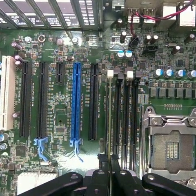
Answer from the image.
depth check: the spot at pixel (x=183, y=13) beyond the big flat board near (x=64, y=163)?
Nope.
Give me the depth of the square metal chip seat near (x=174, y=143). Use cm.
18.7 cm.
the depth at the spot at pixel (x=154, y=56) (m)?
0.195 m.
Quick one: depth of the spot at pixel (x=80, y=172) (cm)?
19.2 cm.
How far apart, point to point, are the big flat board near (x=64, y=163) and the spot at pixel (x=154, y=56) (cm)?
16.9 cm.
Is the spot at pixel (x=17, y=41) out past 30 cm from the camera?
Nope.
